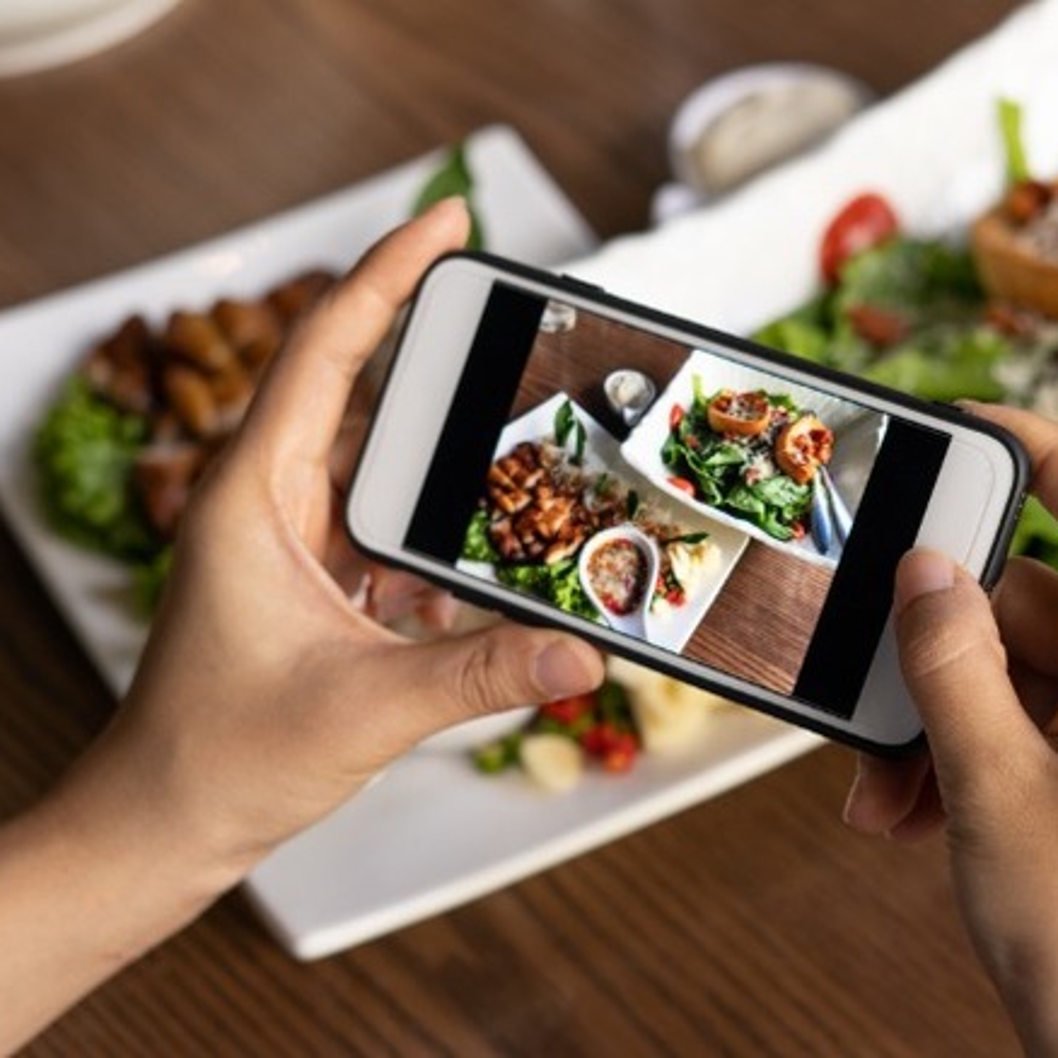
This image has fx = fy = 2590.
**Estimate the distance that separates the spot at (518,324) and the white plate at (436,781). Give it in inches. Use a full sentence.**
The actual distance between the spot at (518,324) and the white plate at (436,781) is close to 5.3 in.

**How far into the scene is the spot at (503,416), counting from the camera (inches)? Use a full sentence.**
The distance from the camera to the spot at (503,416) is 23.3 in.

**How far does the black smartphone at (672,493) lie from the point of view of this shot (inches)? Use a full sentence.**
The estimated depth of the black smartphone at (672,493) from the camera is 22.7 in.

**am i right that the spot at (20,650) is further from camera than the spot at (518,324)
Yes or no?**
Yes.

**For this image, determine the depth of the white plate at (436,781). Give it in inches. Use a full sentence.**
The depth of the white plate at (436,781) is 26.0 in.

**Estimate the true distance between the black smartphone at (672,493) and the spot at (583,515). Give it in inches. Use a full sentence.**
The vector from the black smartphone at (672,493) to the spot at (583,515) has a length of 0.9 in.

